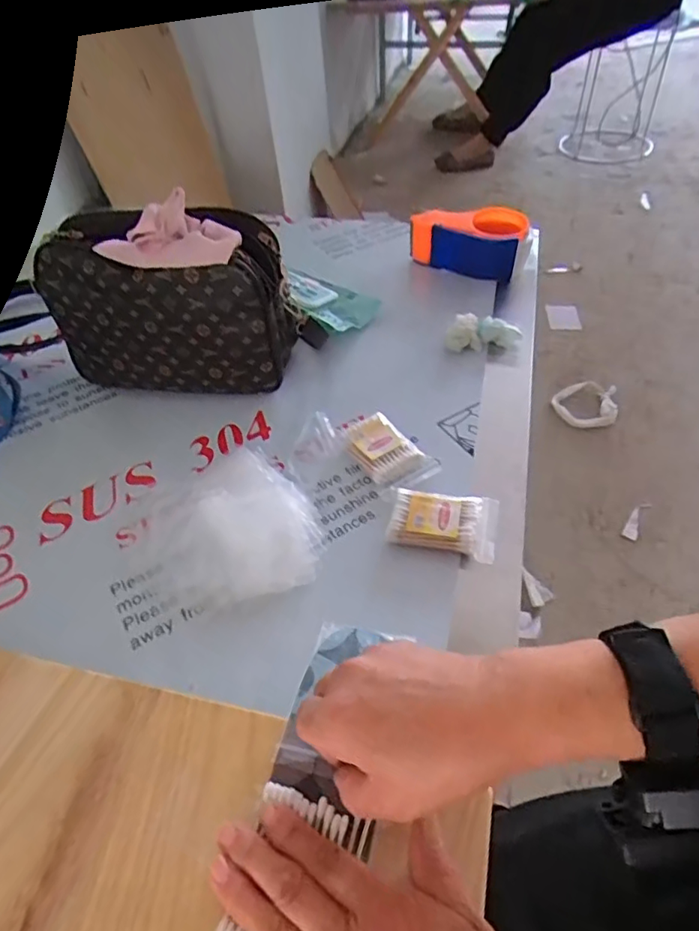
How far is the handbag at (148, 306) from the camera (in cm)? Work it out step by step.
Edges: (35, 291), (287, 291)
True size ≈ 26.9 cm
Size in pixels = 287 - 35 = 252 px
Focal length ≈ 560 px
Depth = focal length * true size / size in pixels = 560 * 26.9 / 252 = 59.8 cm
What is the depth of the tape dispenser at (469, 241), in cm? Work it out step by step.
Edges: (410, 217), (524, 241)
True size ≈ 16.5 cm
Size in pixels = sqrt((524 - 410)^2 + (241 - 217)^2) = 116 px
Depth = focal length * true size / size in pixels = 560 * 16.5 / 116 = 79.7 cm
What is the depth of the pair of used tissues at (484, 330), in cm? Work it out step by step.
Edges: (445, 336), (522, 332)
True size ≈ 9.0 cm
Size in pixels = sqrt((522 - 445)^2 + (336 - 332)^2) = 77 px
Depth = focal length * true size / size in pixels = 560 * 9.0 / 77 = 65.5 cm
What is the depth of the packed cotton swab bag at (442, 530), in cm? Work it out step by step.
Edges: (392, 510), (495, 533)
True size ≈ 9.2 cm
Size in pixels = sqrt((495 - 392)^2 + (533 - 510)^2) = 106 px
Depth = focal length * true size / size in pixels = 560 * 9.2 / 106 = 48.6 cm
